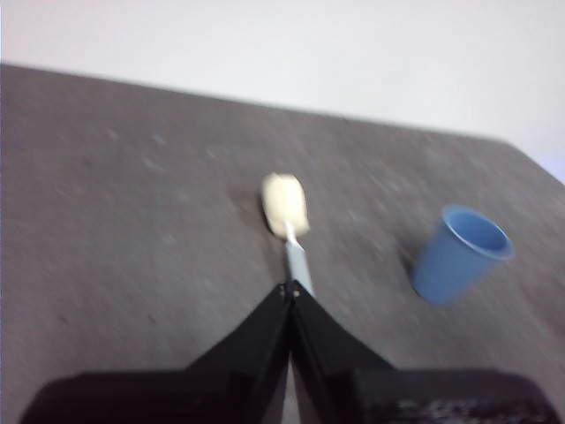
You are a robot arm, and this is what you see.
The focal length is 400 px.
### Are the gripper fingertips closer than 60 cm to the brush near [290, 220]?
Yes

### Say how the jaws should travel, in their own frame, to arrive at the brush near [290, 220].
Right: 0.1 cm, down: 11.1 cm, forward: 34.8 cm

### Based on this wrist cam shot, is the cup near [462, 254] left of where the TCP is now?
No

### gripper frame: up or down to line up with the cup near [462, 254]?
Down

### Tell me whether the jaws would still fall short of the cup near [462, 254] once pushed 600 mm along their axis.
No

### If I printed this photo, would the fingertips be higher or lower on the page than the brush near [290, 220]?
Lower

